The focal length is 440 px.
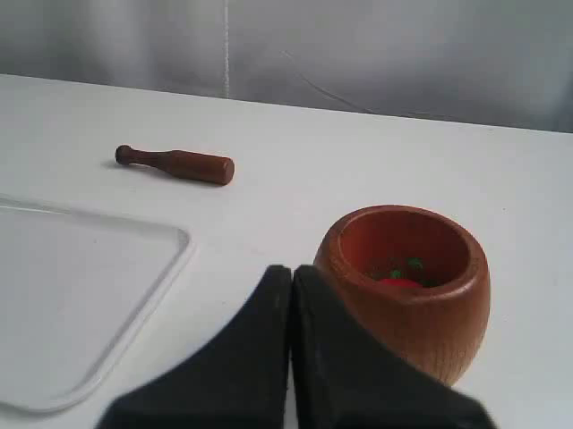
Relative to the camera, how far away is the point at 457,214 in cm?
47.1

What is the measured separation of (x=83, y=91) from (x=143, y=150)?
26.8 cm

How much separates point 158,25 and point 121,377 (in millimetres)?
647

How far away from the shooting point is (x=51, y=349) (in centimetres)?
31.8

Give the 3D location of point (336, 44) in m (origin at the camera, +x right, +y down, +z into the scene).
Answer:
(0.086, -0.258, 0.749)

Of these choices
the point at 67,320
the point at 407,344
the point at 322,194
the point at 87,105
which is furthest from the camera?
the point at 87,105

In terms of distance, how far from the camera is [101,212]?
45.7 centimetres

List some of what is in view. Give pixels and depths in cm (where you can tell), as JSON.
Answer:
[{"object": "pestle", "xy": [175, 164], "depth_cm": 51.3}, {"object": "mortar", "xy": [408, 285]}]

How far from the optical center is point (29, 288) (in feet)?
1.21

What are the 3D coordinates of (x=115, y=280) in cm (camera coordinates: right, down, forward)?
(-14.5, 7.1, 37.7)

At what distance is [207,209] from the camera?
47.0 cm

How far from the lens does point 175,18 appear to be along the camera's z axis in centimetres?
76.7

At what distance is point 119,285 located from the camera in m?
0.37

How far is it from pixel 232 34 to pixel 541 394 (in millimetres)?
682

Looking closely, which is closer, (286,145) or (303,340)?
(303,340)

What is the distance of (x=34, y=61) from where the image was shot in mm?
855

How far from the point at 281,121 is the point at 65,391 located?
474 mm

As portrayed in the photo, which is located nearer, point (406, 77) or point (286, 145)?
point (286, 145)
